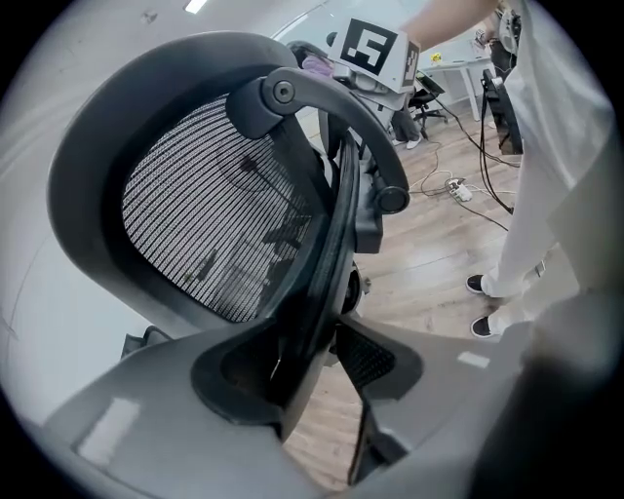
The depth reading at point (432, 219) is 849 millimeters.
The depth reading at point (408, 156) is 1340 millimeters.
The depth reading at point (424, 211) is 918 millimeters.
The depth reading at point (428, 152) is 1164 millimeters.
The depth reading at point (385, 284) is 852 millimeters.
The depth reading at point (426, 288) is 678 millimeters.
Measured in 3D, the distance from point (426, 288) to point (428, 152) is 1469 millimeters.
